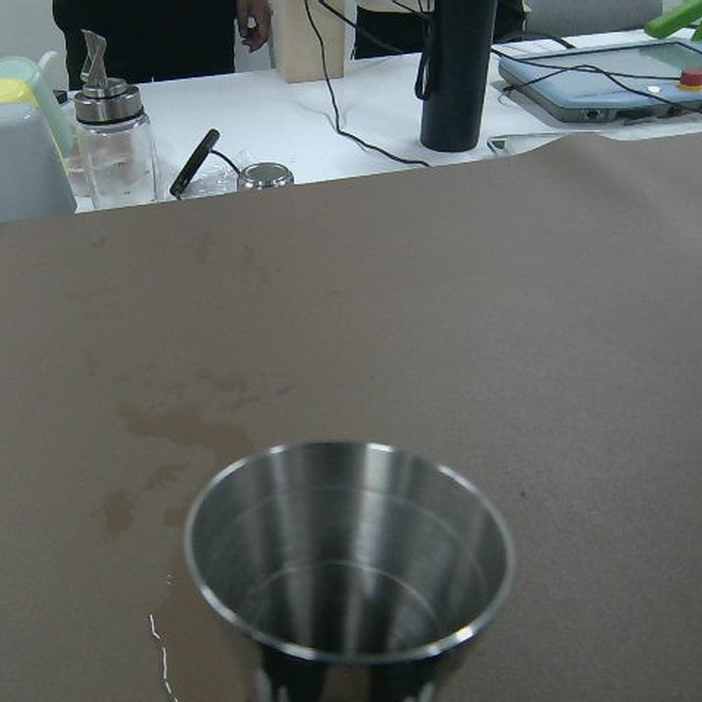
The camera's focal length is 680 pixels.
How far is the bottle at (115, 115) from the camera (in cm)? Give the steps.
True span ≈ 5.1 cm
Edge pixels: (77, 123), (143, 111)
Apparent span = √((143 - 77)² + (123 - 111)²) = 67 px
Distance = focal length · true span / apparent span = 680 · 5.1 / 67 = 51.8 cm
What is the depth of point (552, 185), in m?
0.499
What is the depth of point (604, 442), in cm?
29.6
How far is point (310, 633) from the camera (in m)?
0.208
